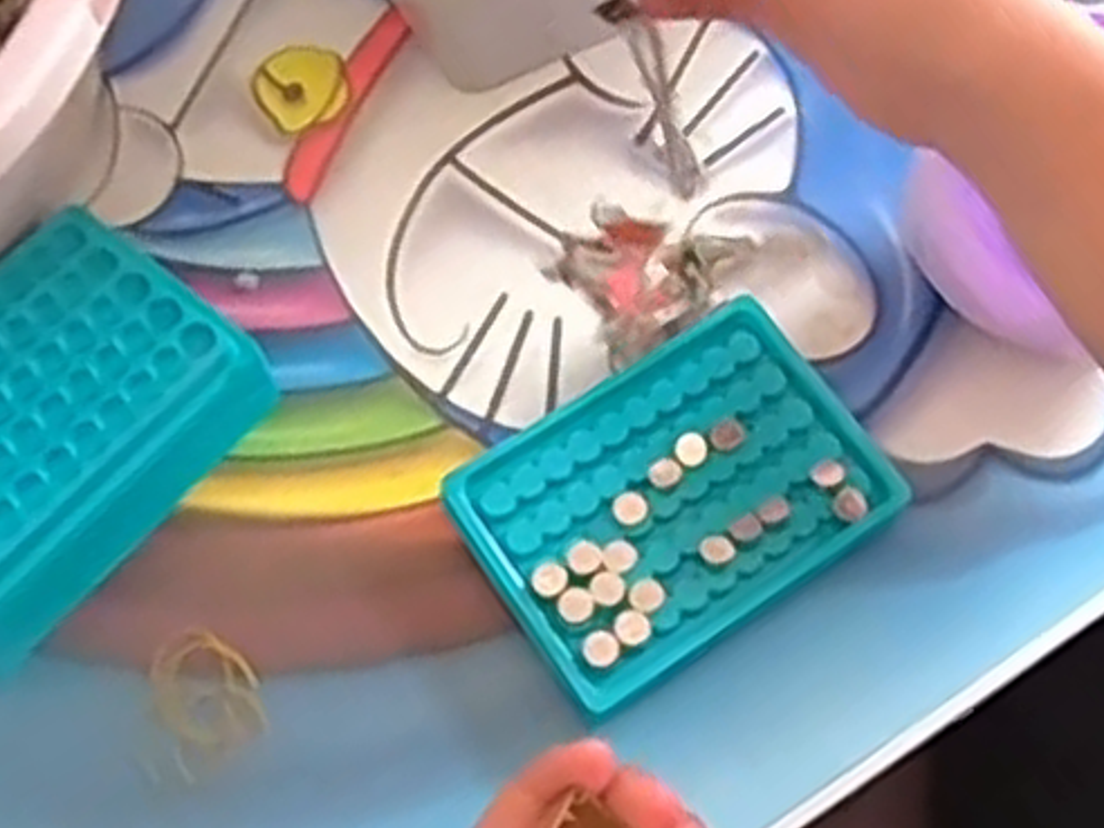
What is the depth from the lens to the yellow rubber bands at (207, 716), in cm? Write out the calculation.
Edges: (172, 644), (237, 754)
True size across the view ≈ 4.2 cm
Size in the image = sqrt((237 - 172)^2 + (754 - 644)^2) = 128 px
Focal length ≈ 1440 px
Depth = focal length * true size / size in the image = 1440 * 4.2 / 128 = 47.2 cm
